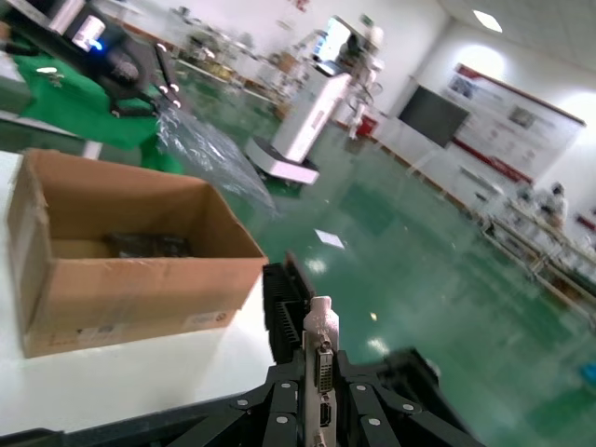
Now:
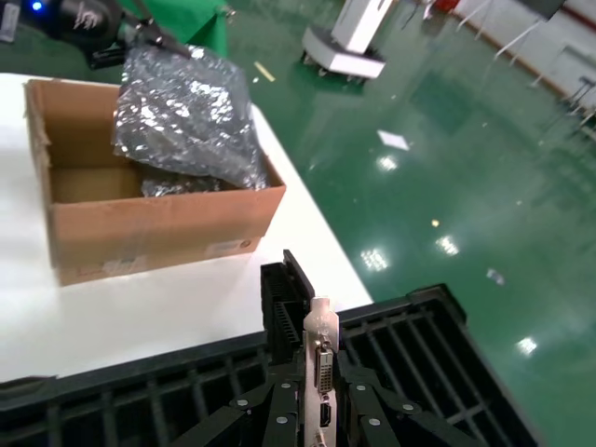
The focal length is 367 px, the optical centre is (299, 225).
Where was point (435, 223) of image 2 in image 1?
[373, 315]
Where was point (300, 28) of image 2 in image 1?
[241, 138]
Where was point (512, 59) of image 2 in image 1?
[421, 176]
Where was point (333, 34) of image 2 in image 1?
[273, 145]
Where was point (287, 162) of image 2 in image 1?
hidden
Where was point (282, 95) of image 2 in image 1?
[226, 194]
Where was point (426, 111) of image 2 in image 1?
[356, 215]
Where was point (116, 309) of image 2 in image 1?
[88, 383]
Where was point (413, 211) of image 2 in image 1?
[352, 305]
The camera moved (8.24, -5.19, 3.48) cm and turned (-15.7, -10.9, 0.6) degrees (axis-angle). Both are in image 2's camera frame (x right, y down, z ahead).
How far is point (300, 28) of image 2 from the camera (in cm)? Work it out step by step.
Match in image 1: (241, 138)
Lens distortion: small
With the camera's turn undone = (241, 138) rotated by (15.7, 10.9, -0.6) degrees = (308, 23)
Shift in x = 308 − 300 = 8 px, too small to triangulate
Estimated depth ≈ 385.8 cm
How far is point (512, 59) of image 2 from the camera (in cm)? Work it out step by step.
Match in image 1: (421, 176)
Lens distortion: small
With the camera's turn undone = (421, 176) rotated by (15.7, 10.9, -0.6) degrees = (519, 54)
Shift in x = 519 − 512 = 7 px, too small to triangulate
Estimated depth ≈ 609.9 cm
